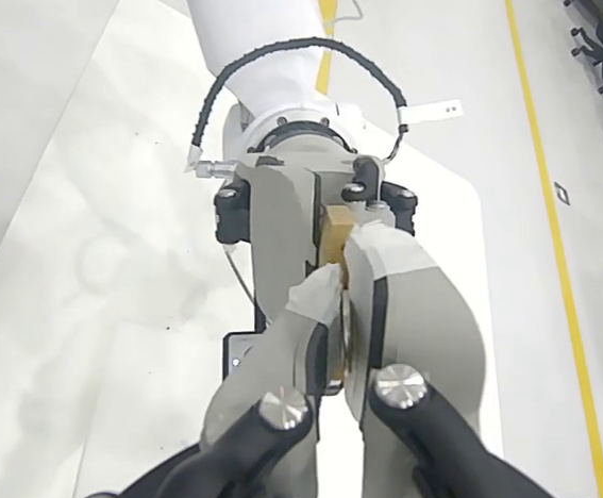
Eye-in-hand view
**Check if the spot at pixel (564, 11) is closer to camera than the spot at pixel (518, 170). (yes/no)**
no

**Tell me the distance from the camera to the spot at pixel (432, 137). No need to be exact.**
approx. 241 cm

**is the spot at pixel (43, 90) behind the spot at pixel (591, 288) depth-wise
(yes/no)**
no

